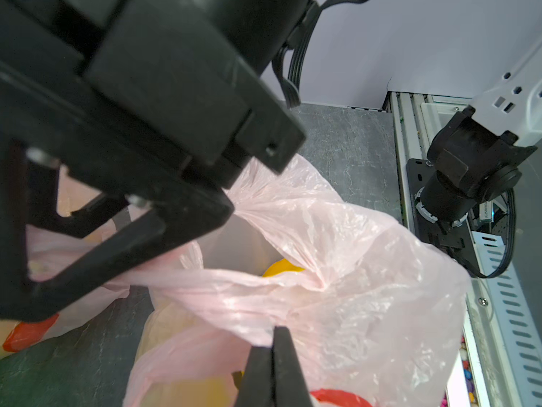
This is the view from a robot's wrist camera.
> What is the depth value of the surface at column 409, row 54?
It's about 521 mm away.
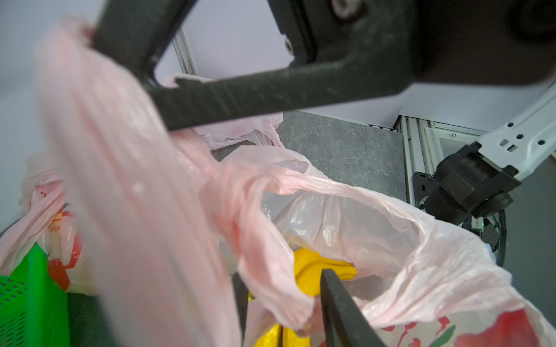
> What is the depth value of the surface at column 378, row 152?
It's about 493 mm away.
